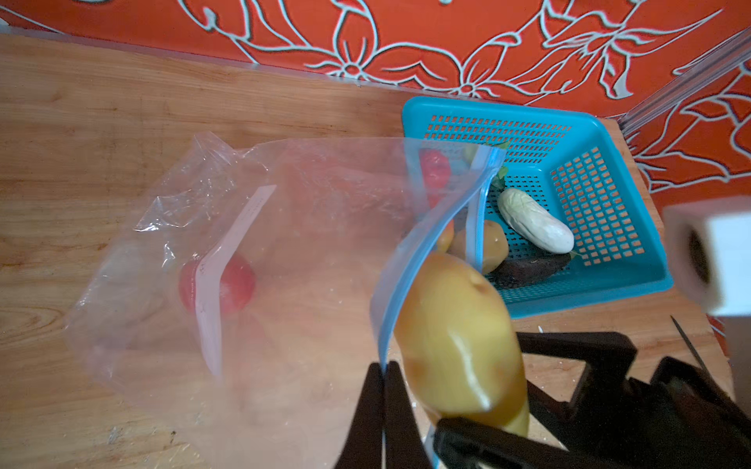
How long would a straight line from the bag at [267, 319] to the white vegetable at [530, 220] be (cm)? 38.5 centimeters
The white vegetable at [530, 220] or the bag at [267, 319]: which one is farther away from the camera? the white vegetable
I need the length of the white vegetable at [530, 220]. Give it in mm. 129 millimeters
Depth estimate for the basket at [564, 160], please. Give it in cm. 46.3 centimeters
